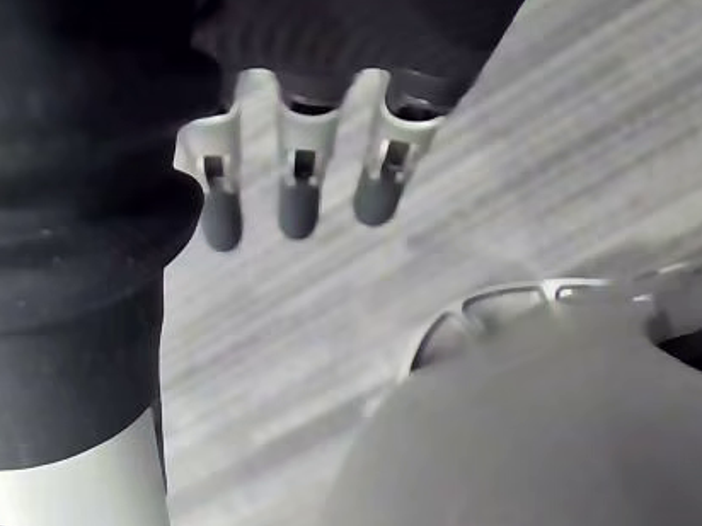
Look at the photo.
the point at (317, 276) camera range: 60.7 centimeters
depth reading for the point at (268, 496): 56.4 centimeters
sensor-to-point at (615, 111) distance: 58.1 centimeters
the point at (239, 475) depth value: 57.4 centimeters
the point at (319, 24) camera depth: 6.6 centimeters
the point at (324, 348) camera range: 59.0 centimeters
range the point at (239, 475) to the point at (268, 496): 4.2 centimeters
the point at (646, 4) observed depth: 60.3 centimeters
